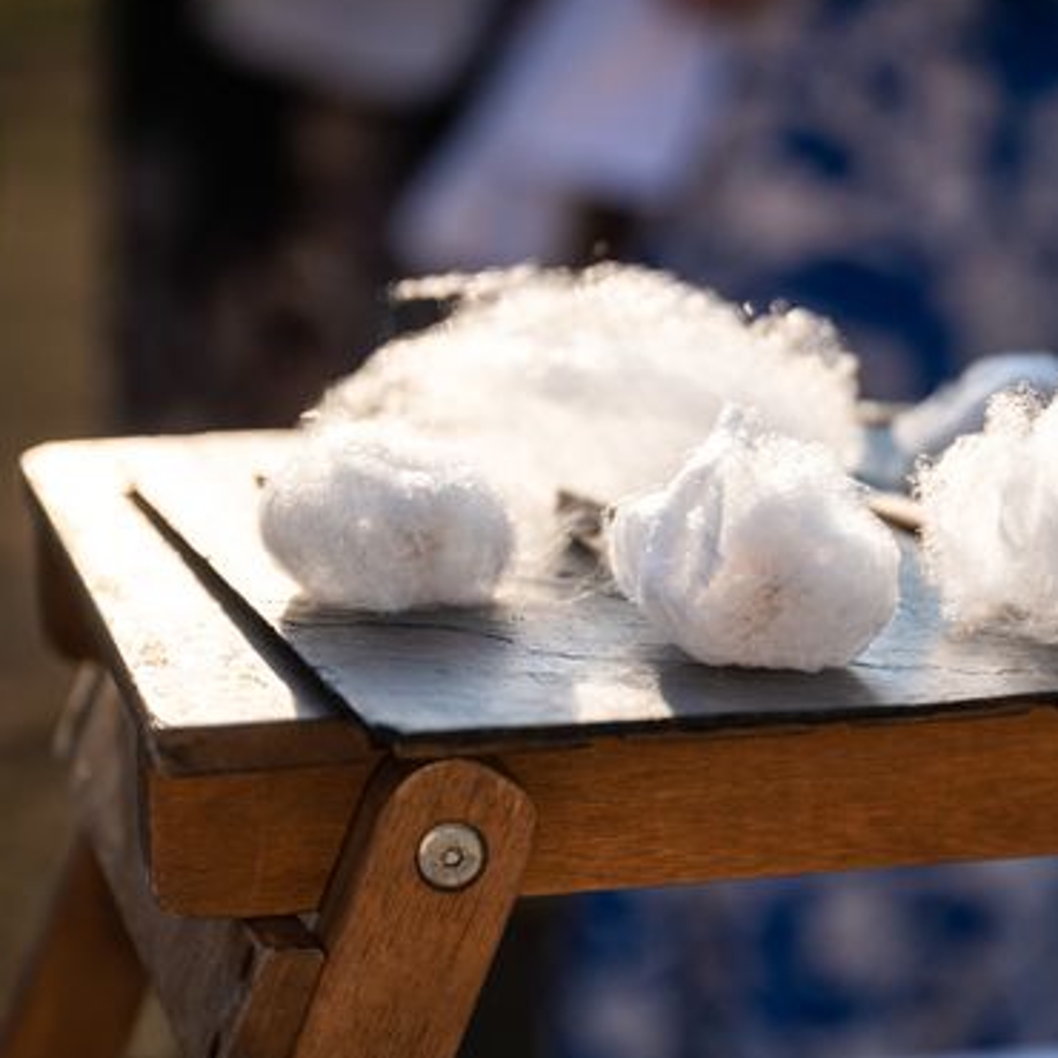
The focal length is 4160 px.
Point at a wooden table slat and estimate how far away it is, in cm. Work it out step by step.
Pixel: (175, 627)
Opposite edges: (30, 453), (287, 764)
Size in the image = √((287 - 30)² + (764 - 453)²) = 403 px
Actual size ≈ 8.9 cm
Distance = focal length · actual size / size in the image = 4160 · 8.9 / 403 = 91.9 cm
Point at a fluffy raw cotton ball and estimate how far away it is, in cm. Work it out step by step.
Pixel: (601, 376)
Opposite edges: (327, 393), (853, 376)
Size in the image = √((853 - 327)² + (393 - 376)²) = 526 px
Actual size ≈ 13.2 cm
Distance = focal length · actual size / size in the image = 4160 · 13.2 / 526 = 104.4 cm
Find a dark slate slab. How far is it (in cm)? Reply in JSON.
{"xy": [636, 667], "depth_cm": 91.1}
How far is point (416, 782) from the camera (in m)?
0.875
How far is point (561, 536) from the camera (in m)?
1.011
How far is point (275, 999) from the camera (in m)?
0.902
